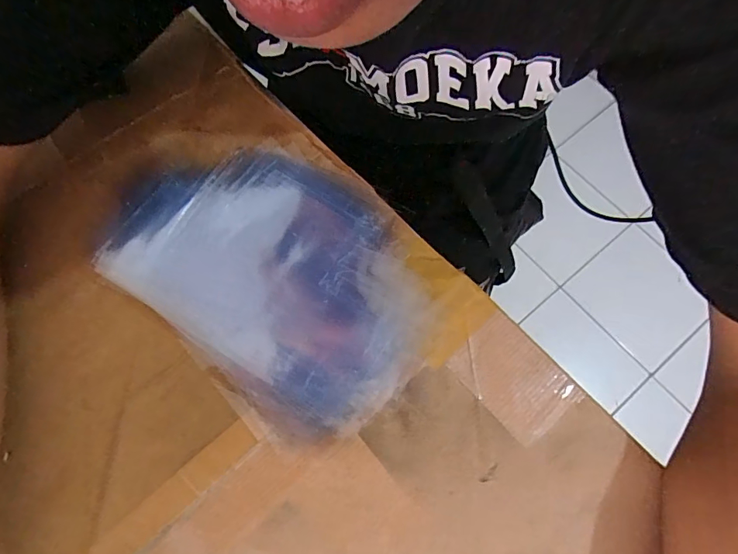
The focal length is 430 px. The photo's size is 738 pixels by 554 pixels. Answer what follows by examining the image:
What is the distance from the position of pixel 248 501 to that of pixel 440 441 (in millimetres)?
105

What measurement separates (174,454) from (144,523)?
3.5cm

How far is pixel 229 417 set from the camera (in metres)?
0.235

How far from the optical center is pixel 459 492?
22.9cm

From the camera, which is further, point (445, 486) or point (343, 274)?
point (343, 274)

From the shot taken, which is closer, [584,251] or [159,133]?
[159,133]

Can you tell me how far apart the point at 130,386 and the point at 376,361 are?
0.139 m

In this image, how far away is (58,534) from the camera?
21.1 cm

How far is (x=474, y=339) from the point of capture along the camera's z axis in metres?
0.256

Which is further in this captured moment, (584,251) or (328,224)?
(584,251)

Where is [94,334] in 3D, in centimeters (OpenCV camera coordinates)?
(-16.3, 3.4, 24.9)

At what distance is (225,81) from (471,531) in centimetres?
33.2

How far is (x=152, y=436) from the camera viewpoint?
22.9 centimetres

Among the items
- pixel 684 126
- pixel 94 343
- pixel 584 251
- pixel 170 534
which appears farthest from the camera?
pixel 584 251

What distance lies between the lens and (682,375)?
48.59 inches

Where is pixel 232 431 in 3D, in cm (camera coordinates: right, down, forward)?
(-7.5, 8.3, 23.2)

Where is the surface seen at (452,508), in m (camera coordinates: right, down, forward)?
(0.042, 0.118, 0.226)

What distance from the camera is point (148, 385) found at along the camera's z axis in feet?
0.781

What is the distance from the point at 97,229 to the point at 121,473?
0.490 feet

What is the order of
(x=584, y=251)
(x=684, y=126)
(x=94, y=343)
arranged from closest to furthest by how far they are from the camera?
(x=94, y=343) → (x=684, y=126) → (x=584, y=251)

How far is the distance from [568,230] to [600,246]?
0.347 feet

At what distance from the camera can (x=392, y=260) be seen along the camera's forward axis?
0.270 meters

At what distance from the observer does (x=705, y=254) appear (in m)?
0.268
